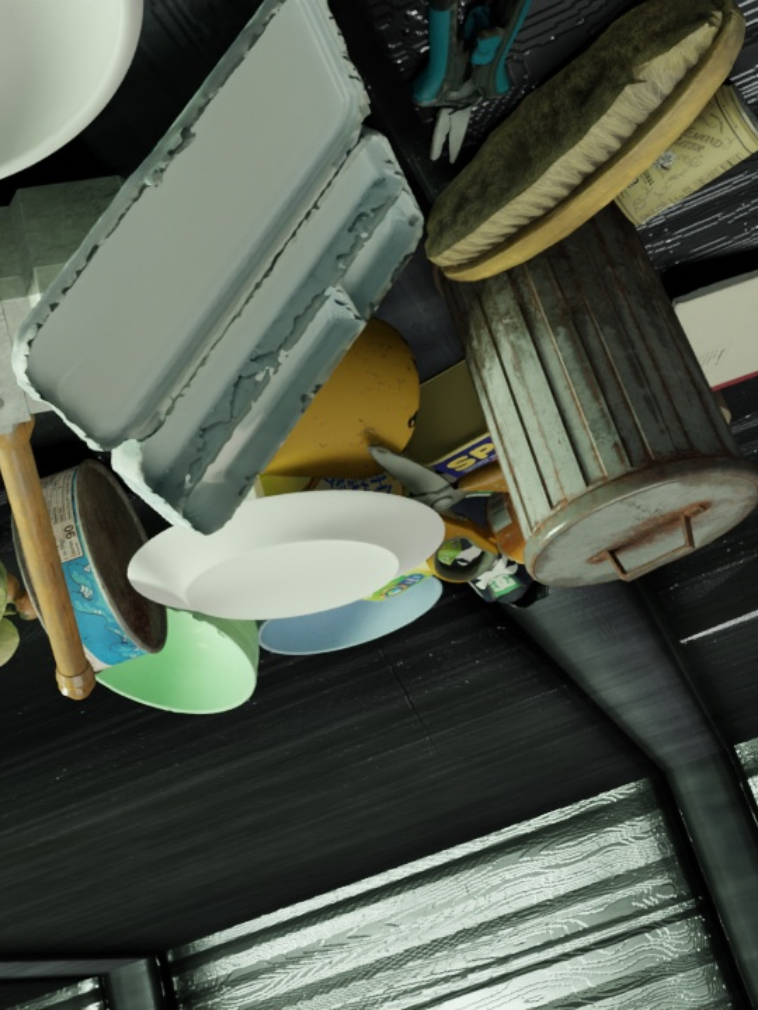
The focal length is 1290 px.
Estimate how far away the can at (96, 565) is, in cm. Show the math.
Edge pixels: (81, 462), (133, 659)
Real size ≈ 12.9 cm
Apparent size = √((133 - 81)² + (659 - 462)²) = 204 px
Distance from the camera = focal length · real size / apparent size = 1290 · 12.9 / 204 = 81.6 cm
